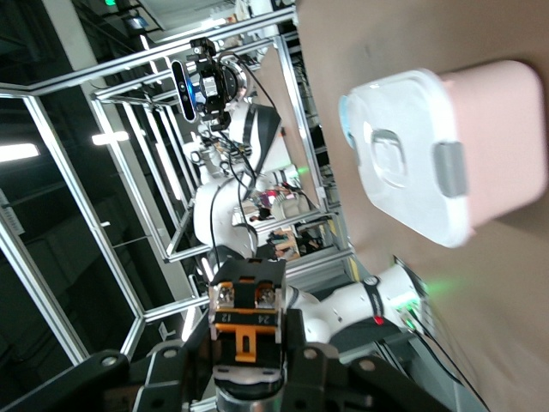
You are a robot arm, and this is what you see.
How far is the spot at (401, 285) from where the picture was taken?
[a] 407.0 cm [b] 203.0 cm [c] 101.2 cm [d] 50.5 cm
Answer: c
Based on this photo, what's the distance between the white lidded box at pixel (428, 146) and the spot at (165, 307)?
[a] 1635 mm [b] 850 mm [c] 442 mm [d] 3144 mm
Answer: a
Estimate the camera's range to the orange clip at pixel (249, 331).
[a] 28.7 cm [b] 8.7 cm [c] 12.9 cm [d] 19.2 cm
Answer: c
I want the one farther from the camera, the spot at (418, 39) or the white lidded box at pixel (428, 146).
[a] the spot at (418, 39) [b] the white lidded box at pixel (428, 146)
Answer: a
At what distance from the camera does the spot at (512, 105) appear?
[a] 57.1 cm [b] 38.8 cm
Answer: b
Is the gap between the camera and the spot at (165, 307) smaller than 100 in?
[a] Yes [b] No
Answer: a
